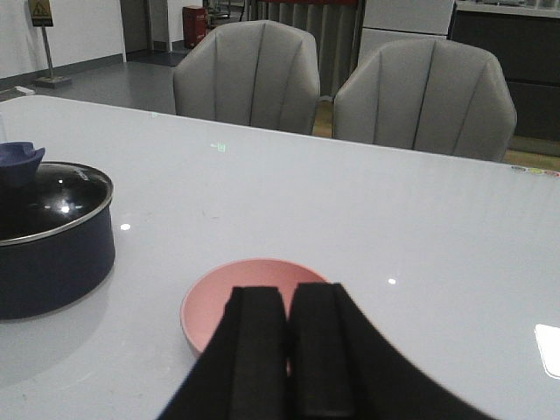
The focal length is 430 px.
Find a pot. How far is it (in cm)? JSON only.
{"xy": [57, 248], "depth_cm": 39.0}
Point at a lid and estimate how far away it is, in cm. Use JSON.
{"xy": [65, 194], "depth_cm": 42.7}
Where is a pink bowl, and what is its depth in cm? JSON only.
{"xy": [206, 297], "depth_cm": 39.3}
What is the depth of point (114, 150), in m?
0.803
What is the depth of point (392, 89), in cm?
119.6
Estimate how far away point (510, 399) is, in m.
0.359
